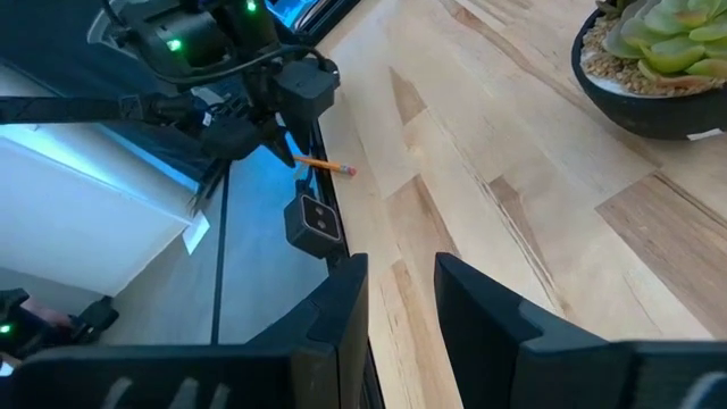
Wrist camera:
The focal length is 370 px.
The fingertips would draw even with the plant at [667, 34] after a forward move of 0.084 m.
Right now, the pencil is 0.322 m from the gripper tips.
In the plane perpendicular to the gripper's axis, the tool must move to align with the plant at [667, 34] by 0.122 m right and 0.070 m up.
